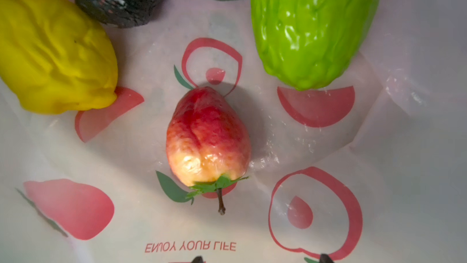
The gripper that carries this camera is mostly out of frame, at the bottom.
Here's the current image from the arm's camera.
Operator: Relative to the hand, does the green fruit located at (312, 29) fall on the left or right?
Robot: right
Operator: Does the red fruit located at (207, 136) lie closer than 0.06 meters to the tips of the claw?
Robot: no
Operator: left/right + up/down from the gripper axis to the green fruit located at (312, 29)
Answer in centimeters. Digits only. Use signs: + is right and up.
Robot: 2.7, 9.5
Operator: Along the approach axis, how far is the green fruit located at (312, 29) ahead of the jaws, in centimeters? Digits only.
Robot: 4.7
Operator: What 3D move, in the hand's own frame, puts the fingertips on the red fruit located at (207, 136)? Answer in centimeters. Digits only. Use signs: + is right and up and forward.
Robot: -3.2, 3.9, 5.5
